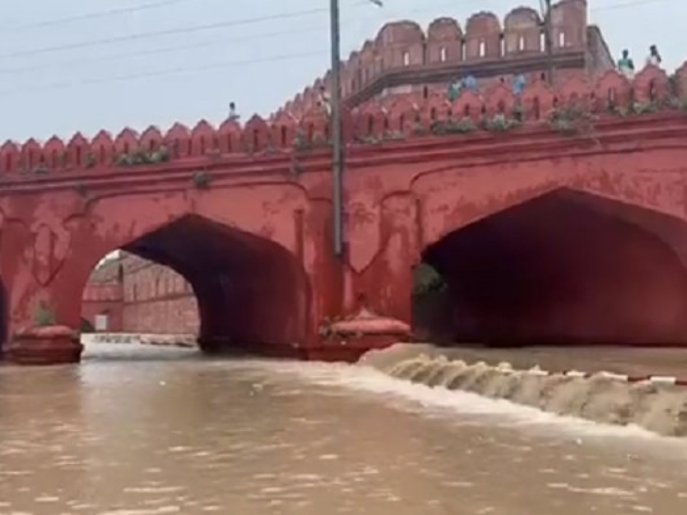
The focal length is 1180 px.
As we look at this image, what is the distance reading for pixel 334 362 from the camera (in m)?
16.1

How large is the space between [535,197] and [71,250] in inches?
272

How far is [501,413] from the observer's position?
360 inches

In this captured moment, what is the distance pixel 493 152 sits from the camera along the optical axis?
16334 millimetres

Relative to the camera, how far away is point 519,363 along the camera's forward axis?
1340cm

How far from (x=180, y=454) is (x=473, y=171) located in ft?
33.7

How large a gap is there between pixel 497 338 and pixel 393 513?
1715cm

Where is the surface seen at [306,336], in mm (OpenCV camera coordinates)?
(-543, 1143, 17167)

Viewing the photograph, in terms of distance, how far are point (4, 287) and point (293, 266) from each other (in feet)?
14.5

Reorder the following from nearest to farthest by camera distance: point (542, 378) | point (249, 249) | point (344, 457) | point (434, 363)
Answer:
point (344, 457) < point (542, 378) < point (434, 363) < point (249, 249)

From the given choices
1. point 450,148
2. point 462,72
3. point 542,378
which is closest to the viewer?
point 542,378

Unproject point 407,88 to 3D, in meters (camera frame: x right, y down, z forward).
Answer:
(1.36, -3.62, 25.33)

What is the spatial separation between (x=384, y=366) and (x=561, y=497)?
898cm

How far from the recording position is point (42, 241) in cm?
1775

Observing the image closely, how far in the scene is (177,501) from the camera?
17.3ft

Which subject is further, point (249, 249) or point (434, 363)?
point (249, 249)

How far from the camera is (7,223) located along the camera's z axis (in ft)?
58.8

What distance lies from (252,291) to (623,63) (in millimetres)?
8055

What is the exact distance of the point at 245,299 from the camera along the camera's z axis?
887 inches

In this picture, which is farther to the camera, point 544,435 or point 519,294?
point 519,294

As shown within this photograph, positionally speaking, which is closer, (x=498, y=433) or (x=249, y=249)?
(x=498, y=433)

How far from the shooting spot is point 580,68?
2515cm

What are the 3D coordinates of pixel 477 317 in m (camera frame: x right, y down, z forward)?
(2.59, 1.16, 22.78)
